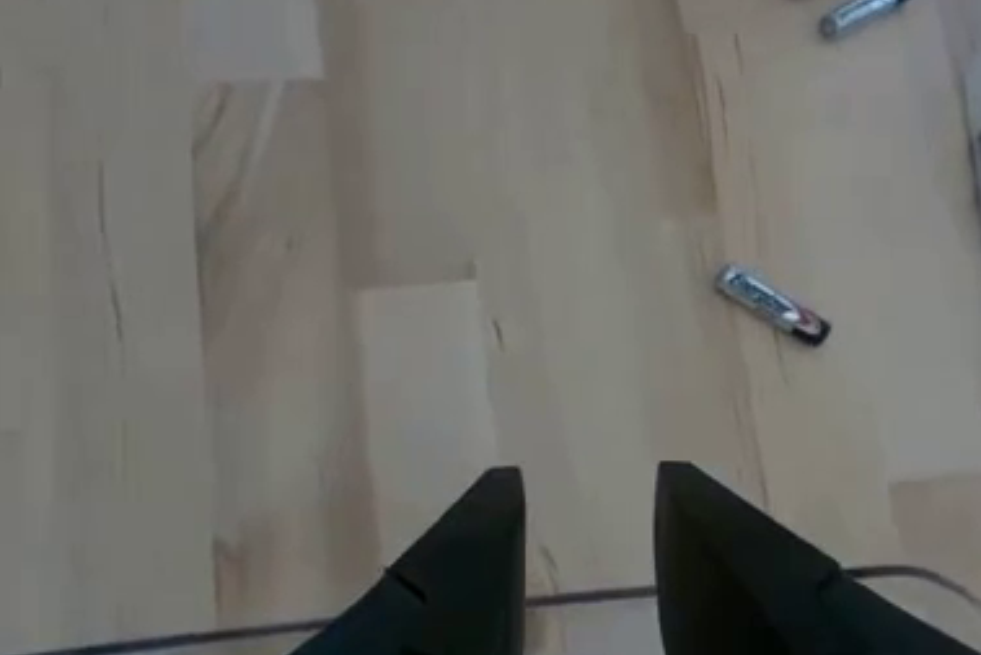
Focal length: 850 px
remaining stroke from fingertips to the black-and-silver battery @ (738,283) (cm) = 19.3
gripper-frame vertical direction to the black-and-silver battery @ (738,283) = down
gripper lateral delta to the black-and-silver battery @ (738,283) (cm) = right 7.6
